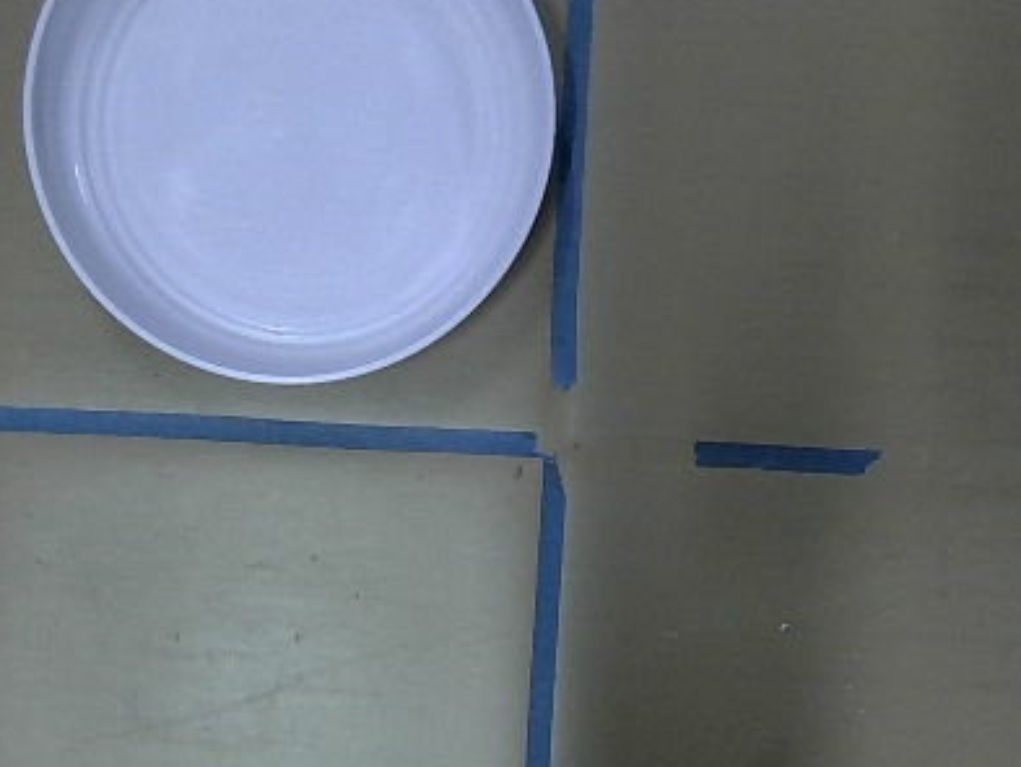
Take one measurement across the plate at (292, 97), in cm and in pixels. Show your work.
Real size ≈ 20.1 cm
Opposite edges: (24, 130), (552, 130)
Apparent size = 552 − 24 = 528 px
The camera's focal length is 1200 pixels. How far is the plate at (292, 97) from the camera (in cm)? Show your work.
Distance = focal length × real size ÷ apparent size = 1200 × 20.1 ÷ 528 = 45.7 cm
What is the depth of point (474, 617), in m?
0.49
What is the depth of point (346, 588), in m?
0.49
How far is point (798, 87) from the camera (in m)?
0.47
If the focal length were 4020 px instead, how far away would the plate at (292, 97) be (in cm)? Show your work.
Distance = focal length × real size ÷ apparent size = 4020 × 20.1 ÷ 528 = 153.0 cm
